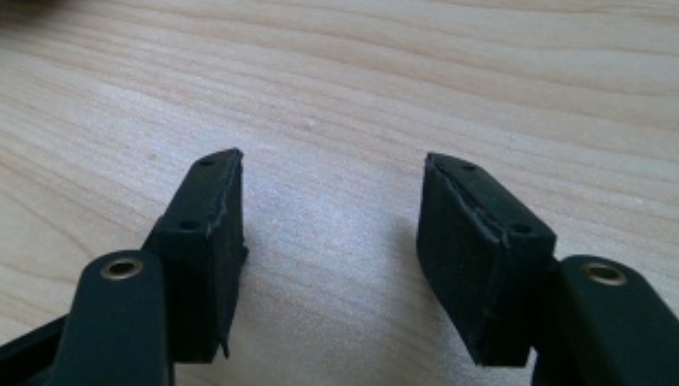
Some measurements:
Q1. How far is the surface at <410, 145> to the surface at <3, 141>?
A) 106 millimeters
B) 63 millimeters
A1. A

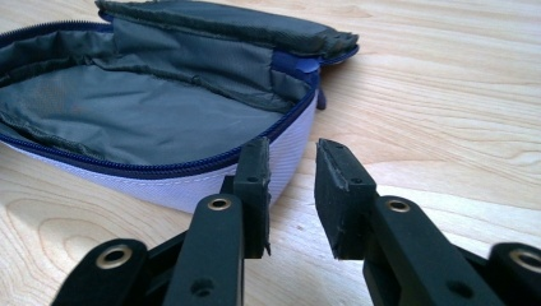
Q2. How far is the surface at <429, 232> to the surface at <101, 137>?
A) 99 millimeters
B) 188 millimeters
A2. B

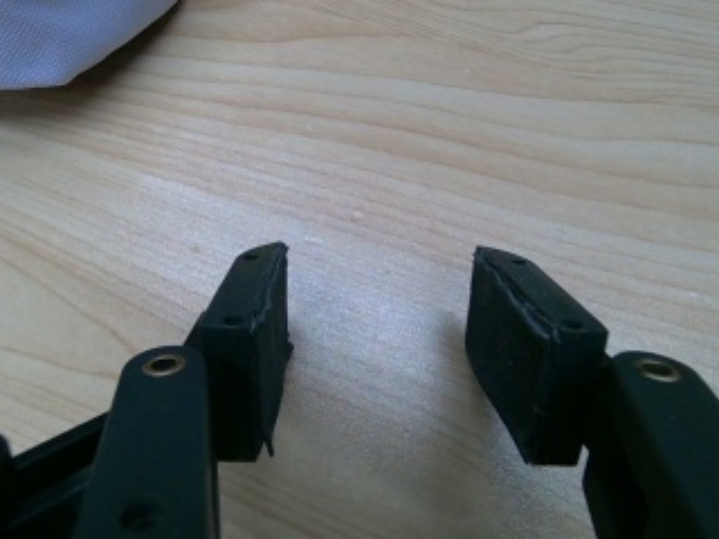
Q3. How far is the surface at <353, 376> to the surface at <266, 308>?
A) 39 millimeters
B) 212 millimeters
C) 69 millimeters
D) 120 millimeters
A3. A

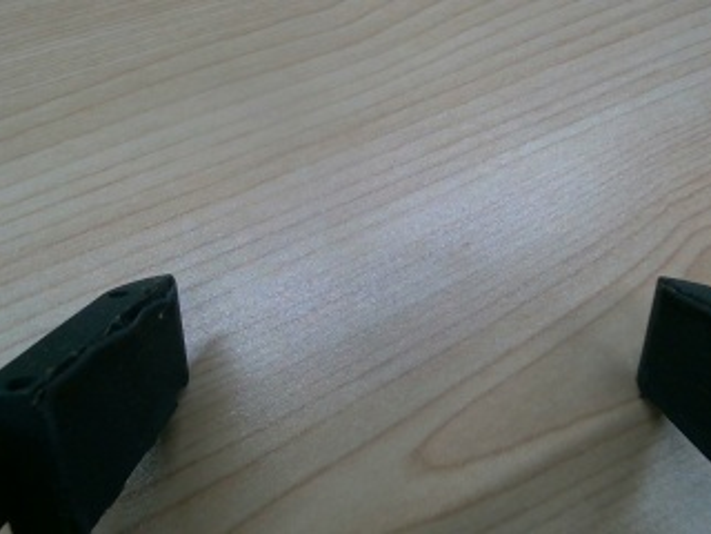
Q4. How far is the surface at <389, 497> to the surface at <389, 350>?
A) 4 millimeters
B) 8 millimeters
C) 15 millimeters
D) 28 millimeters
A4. D

